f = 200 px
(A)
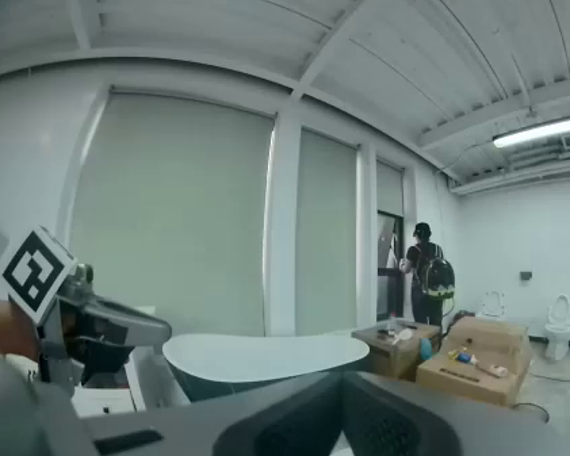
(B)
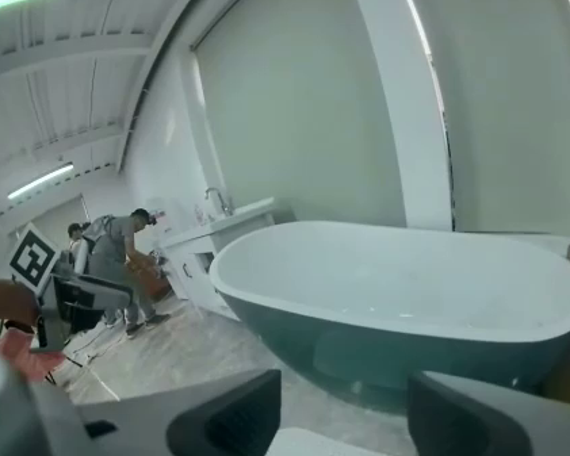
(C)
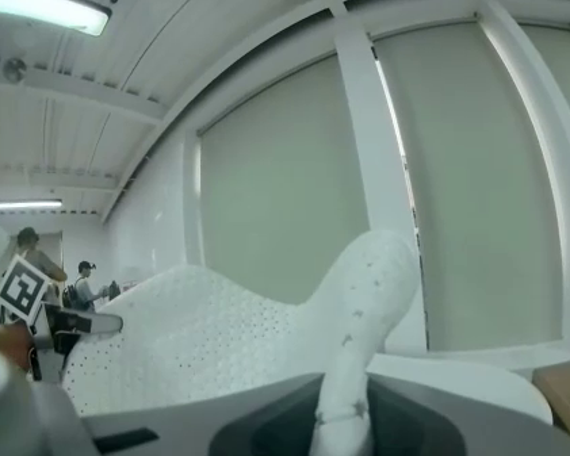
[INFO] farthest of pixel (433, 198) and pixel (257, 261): pixel (257, 261)
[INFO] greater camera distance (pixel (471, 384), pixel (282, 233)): pixel (282, 233)
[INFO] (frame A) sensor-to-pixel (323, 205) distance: 2.06 m
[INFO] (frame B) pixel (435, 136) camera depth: 0.66 m
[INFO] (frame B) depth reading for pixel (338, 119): 1.09 m
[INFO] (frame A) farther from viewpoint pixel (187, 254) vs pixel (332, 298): pixel (332, 298)
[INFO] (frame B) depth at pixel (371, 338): 0.34 m
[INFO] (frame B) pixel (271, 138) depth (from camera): 1.45 m
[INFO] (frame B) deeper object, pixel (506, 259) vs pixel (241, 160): pixel (241, 160)
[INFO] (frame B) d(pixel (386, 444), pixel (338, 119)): 1.50 m
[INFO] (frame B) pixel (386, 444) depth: 0.38 m
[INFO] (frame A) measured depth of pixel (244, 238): 1.72 m
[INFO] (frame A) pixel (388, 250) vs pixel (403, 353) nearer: pixel (403, 353)
